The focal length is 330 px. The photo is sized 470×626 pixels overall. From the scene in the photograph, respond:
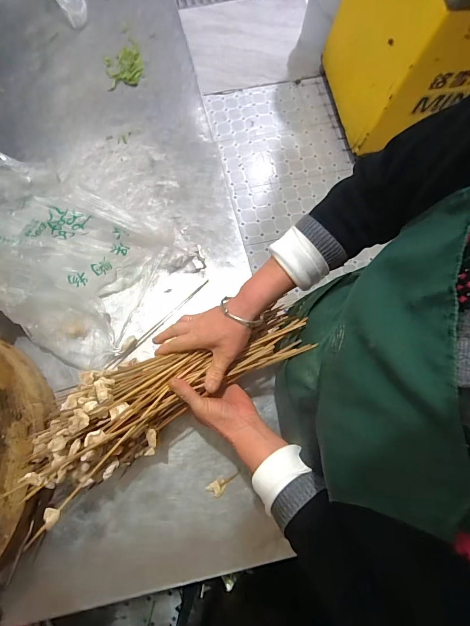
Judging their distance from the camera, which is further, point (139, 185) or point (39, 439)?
point (139, 185)

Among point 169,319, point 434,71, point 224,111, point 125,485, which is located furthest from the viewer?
point 224,111

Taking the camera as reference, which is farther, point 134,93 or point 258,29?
point 258,29

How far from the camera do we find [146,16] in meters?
0.767

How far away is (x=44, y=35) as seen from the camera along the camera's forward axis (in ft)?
2.404

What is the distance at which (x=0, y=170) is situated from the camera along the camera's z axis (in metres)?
0.544

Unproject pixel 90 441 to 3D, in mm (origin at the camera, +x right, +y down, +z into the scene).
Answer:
(-174, 153, 384)

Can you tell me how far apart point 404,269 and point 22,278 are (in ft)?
1.655

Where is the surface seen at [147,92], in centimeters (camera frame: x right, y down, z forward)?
(-20.1, -50.2, 72.0)

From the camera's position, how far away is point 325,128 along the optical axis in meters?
1.647

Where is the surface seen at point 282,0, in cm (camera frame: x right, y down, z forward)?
(25.0, -173.6, 182.7)

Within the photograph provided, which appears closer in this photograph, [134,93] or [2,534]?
[2,534]

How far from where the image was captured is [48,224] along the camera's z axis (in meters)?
0.502

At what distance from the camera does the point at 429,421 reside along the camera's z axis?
0.743ft

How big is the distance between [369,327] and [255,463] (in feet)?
0.762

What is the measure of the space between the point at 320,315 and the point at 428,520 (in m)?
0.296

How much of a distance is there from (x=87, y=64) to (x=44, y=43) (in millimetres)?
125

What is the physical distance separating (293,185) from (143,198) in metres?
1.063

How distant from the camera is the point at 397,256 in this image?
316 millimetres

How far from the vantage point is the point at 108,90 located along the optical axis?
711 millimetres

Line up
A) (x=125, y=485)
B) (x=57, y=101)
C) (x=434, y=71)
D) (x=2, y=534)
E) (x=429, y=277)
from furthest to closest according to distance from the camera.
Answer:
(x=434, y=71), (x=57, y=101), (x=125, y=485), (x=2, y=534), (x=429, y=277)

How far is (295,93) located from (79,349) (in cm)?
172.7

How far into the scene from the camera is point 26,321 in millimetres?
499
